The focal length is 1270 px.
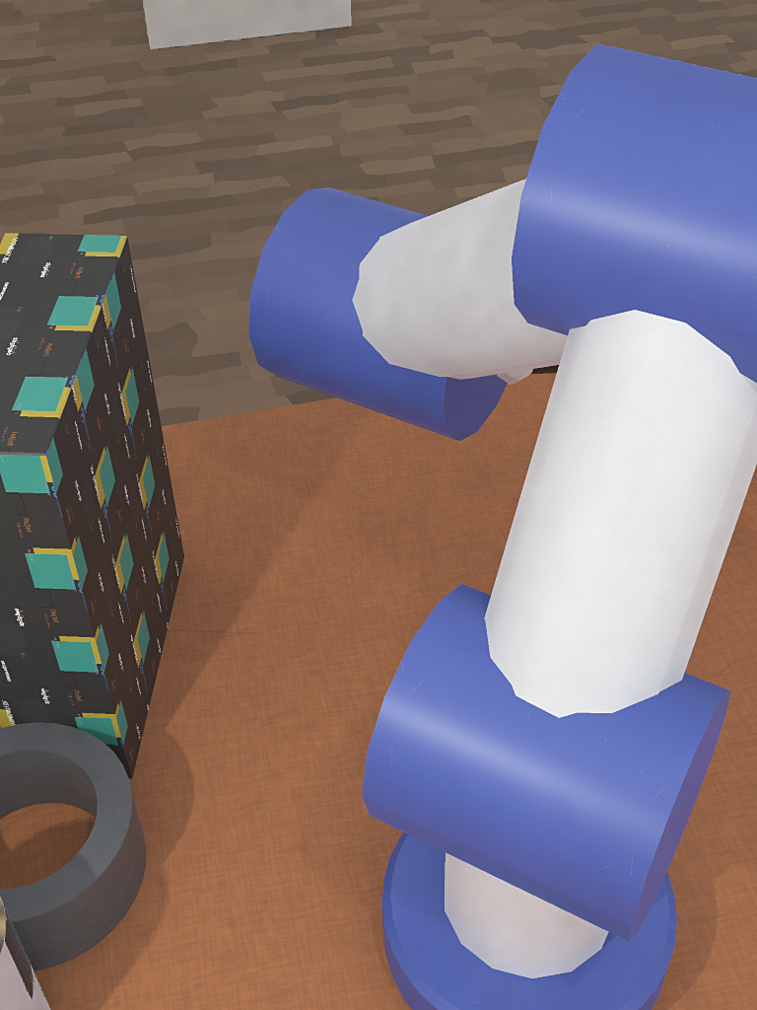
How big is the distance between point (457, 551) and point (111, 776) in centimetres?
26.9

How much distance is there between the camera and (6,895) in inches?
22.75

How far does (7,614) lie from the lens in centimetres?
58.8

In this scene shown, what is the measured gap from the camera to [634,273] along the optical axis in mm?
422

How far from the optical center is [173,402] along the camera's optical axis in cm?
213.9

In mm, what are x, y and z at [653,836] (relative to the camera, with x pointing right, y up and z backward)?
(96, -115, -444)

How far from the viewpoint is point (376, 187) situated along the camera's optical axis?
103.26 inches

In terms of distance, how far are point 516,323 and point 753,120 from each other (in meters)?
0.133

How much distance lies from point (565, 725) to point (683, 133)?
208mm

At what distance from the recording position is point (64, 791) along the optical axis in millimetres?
658

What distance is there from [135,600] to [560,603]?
289mm

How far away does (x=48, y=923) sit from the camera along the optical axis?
1.897 feet

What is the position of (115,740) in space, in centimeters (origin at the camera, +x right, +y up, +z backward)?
(-13.5, -12.1, -65.4)

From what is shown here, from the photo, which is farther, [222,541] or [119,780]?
[222,541]

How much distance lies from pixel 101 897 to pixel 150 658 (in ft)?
0.499

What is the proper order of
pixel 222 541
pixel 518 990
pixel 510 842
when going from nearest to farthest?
pixel 510 842 → pixel 518 990 → pixel 222 541

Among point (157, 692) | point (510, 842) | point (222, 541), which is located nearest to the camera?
point (510, 842)

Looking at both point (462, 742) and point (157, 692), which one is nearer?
point (462, 742)

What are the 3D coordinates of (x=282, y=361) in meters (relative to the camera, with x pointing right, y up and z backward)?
(-0.049, 0.074, -0.656)

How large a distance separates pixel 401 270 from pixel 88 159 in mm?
2326

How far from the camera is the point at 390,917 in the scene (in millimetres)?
583

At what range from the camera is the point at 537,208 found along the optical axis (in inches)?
16.86
